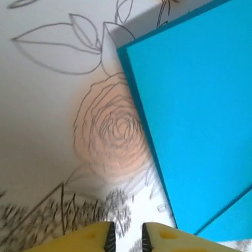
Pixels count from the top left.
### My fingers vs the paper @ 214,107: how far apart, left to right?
Right by 0.038 m.

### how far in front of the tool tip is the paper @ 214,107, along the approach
About 0.040 m.

